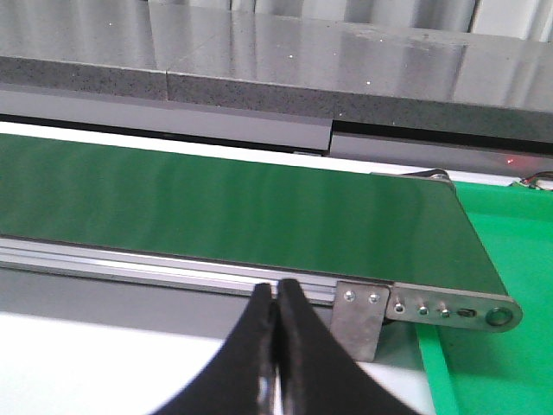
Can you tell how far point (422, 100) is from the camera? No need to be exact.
Looks like 53 centimeters.
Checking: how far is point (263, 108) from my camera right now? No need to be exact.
Point (263, 108) sits about 55 centimeters away.
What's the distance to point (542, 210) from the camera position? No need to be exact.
It's about 47 centimeters away.
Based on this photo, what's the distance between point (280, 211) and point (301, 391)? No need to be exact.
Best guess: 27 centimeters.
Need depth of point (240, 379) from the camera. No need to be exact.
Roughly 7 centimeters from the viewpoint.
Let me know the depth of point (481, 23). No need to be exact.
Roughly 103 centimeters from the viewpoint.
